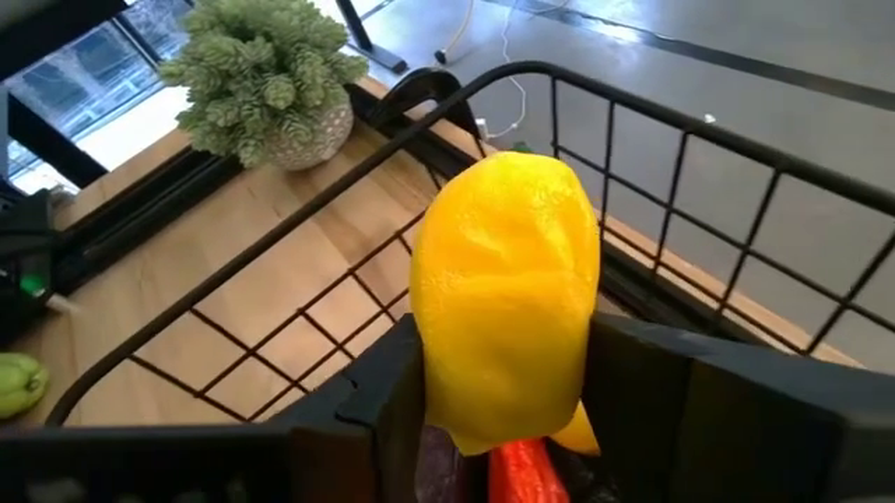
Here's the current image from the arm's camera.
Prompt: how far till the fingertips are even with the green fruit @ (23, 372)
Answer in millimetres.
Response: 179 mm

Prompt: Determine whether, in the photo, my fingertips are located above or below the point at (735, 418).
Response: above

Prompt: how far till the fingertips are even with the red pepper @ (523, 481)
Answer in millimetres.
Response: 35 mm

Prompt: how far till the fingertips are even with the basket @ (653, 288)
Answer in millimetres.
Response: 111 mm

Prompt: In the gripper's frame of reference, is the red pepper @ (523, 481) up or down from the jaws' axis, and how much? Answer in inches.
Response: 3.4 in down

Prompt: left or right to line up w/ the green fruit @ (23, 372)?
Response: left

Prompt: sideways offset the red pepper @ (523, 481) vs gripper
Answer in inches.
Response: 0.6 in to the right

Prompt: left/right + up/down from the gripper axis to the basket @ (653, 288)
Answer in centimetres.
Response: 8.9 cm to the right and 4.1 cm down

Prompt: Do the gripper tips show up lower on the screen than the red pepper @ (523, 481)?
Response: no

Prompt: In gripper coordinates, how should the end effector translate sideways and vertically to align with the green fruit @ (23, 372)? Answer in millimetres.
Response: 326 mm to the left and 141 mm down

